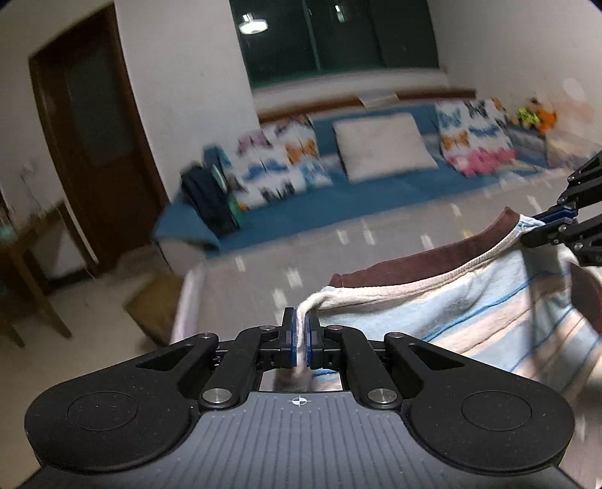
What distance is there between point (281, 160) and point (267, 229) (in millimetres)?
533

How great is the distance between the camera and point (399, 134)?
1.70 m

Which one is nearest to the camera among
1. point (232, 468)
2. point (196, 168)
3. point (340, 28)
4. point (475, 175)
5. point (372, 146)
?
point (232, 468)

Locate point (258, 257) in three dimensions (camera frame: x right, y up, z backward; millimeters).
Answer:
(-80, -17, -544)

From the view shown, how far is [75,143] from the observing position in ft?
5.50

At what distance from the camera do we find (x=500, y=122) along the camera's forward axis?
1.63 metres

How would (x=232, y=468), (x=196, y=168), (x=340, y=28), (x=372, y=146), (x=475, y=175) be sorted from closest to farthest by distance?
(x=232, y=468) < (x=196, y=168) < (x=475, y=175) < (x=372, y=146) < (x=340, y=28)

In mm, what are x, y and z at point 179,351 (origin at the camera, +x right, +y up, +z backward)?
(-40, -35, -84)

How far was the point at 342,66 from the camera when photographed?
7.552 feet

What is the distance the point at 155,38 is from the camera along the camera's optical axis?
132.1cm

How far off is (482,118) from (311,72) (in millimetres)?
1571

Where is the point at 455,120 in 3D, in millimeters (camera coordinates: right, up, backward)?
(1172, 966, -1728)

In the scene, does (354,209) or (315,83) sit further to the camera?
(315,83)

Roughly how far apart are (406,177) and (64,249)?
2.79 metres

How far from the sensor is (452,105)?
1.73 m

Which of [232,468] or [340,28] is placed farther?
[340,28]

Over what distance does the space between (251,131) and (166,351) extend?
6.470ft

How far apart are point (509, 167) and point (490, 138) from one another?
35.0cm

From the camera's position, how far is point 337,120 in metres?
1.76

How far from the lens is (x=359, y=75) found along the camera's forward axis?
87.42 inches

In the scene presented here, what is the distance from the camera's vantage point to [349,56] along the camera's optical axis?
2258 mm

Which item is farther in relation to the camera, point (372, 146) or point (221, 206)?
point (372, 146)

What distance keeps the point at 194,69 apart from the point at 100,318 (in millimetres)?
1815
